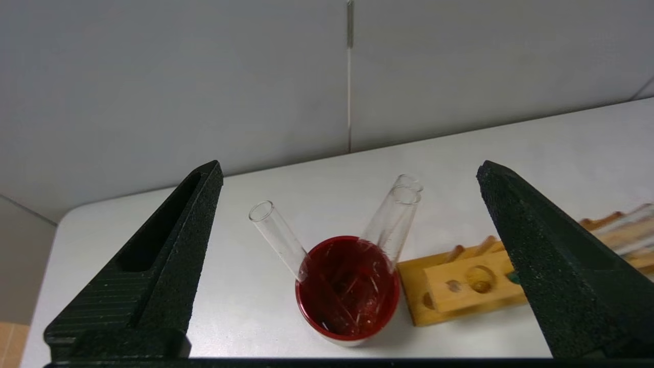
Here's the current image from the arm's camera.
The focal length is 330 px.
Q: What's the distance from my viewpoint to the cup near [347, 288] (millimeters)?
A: It's about 295 millimeters away.
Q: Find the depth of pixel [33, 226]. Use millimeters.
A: The depth is 446 millimeters.
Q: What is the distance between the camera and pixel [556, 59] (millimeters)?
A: Somewhere near 367 millimeters.
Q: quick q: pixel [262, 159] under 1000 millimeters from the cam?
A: Yes
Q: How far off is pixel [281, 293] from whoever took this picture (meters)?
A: Around 0.348 meters.
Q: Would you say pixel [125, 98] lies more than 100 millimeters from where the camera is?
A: Yes
